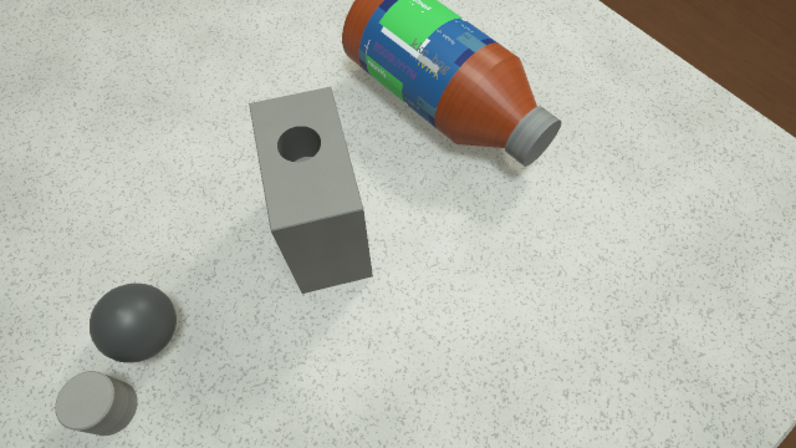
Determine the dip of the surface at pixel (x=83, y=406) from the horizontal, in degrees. Approx. 0°
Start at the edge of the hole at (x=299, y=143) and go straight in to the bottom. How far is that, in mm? Approx. 24 millimetres
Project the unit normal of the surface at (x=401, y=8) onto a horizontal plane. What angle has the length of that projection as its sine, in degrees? Approx. 10°
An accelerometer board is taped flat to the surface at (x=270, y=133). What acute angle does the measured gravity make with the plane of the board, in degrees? Approx. 90°
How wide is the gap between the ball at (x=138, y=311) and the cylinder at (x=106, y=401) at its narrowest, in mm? Approx. 7 millimetres
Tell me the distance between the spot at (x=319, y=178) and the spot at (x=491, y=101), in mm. Approx. 105 millimetres
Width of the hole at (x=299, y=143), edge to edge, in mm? Approx. 19 millimetres
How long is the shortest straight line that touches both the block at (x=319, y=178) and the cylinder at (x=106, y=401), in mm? Approx. 90 millimetres
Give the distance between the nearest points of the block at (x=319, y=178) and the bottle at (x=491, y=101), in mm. Approx. 48 millimetres
